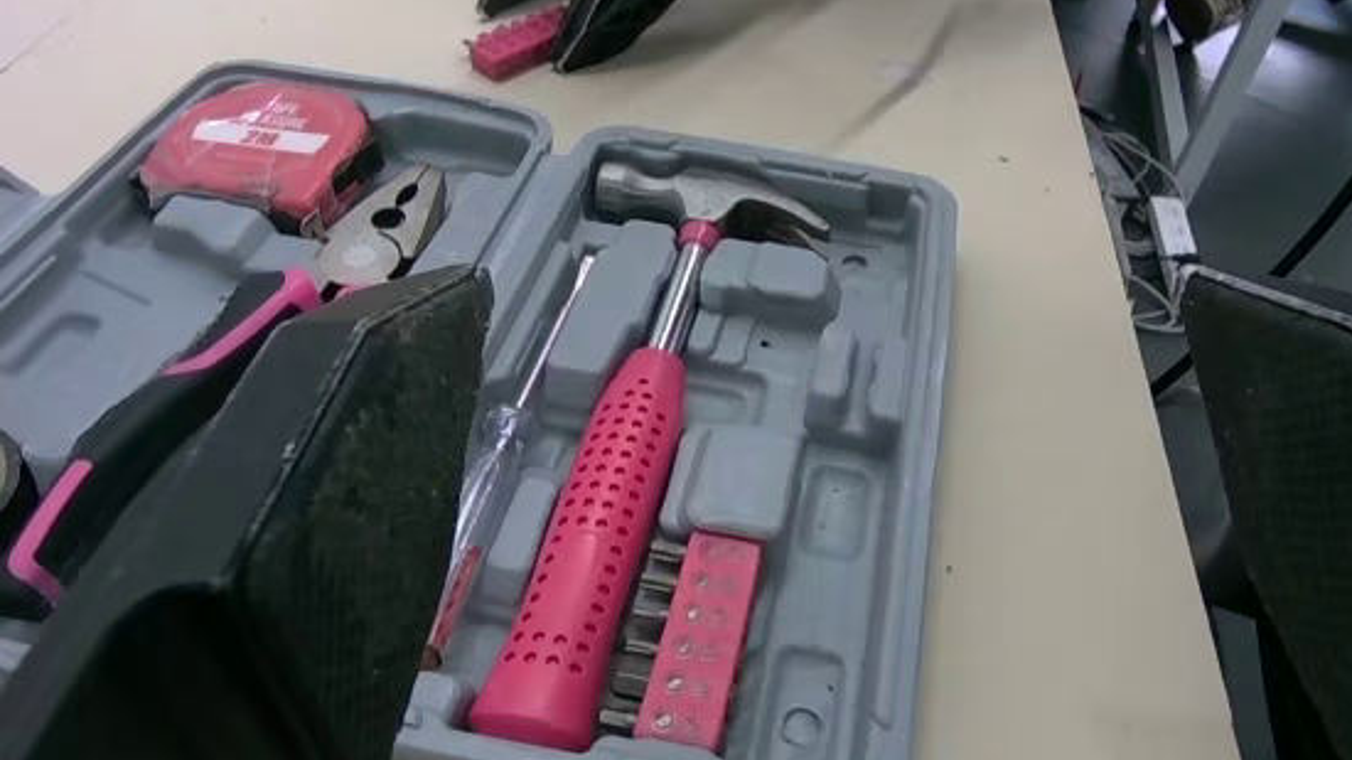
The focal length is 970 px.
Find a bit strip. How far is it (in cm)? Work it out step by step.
Pixel: (689, 625)
Edge pixels: (662, 631), (743, 650)
Size in the image = sqrt((743 - 662)^2 + (650 - 631)^2) = 83 px
Actual size: about 1.6 cm
Depth = focal length * actual size / size in the image = 970 * 1.6 / 83 = 18.7 cm
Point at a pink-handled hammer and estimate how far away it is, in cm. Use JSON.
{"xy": [613, 520], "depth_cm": 20.4}
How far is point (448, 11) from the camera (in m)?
0.40
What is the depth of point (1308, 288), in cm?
8.5
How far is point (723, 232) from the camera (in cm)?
28.6
